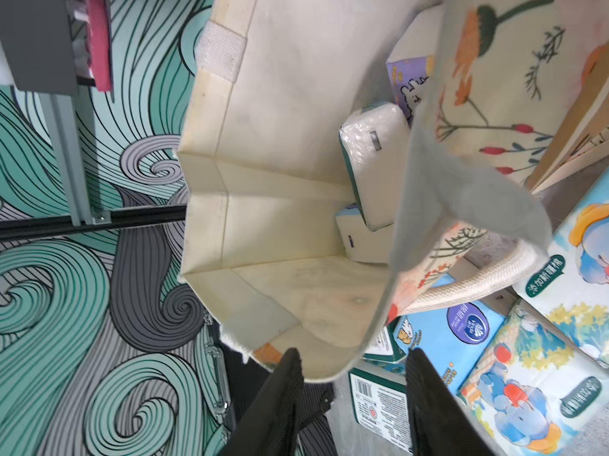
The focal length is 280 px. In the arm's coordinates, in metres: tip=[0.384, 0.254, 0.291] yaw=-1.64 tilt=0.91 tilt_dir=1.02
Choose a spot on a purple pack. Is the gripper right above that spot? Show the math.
Purple pack: at (409, 78)
Going straight down, the gripper lands at: (548, 251)
Error right in the picture ≈ -0.072 m
Error up in the picture ≈ 0.130 m
Picture right, in the arm's axes = (cos(yaw), sin(yaw)) = (cos(-1.64), sin(-1.64)) = (-0.069, -0.998)
Picture up, in the arm's axes = (-sin(yaw), cos(yaw)) = (0.998, -0.069)
Move = error right · picture right + error up · picture up = -0.072 · (-0.069, -0.998) + 0.130 · (0.998, -0.069) = (0.135, 0.063) m
Target = tip + move = (0.384, 0.254) + (0.135, 0.063) = (0.519, 0.317) m
Distance to move = √(0.135² + 0.063²) = 0.149 m
Lined up (within 0.02 m)? 0.149 ≥ 0.02, so no
